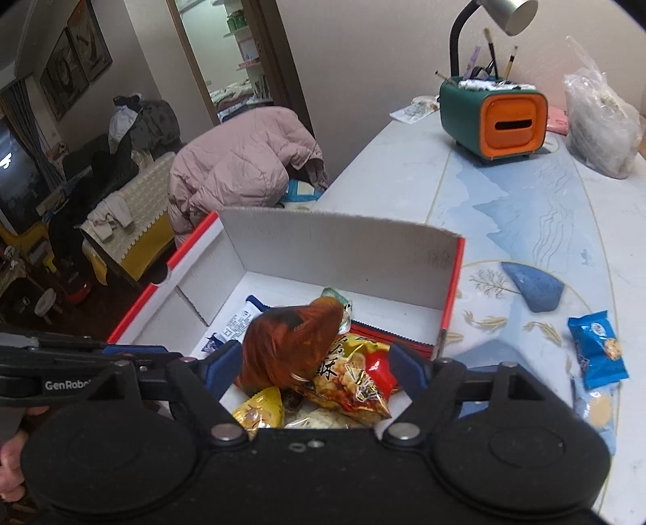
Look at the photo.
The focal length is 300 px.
The straight-line distance between the point at 371,282 and the table @ 464,194 is 25 cm.
Between the point at 268,70 and the table @ 464,194, the one closer to the camera is the table @ 464,194.
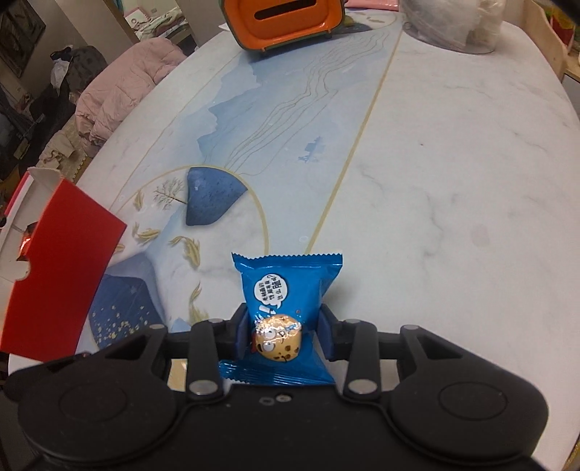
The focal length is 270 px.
The straight-line distance between the cartoon cookie @ 290,289 and the point at 410,365 is 8 cm.
Between the cartoon cookie @ 290,289 and the point at 334,447, the one closer to the camera is the point at 334,447.
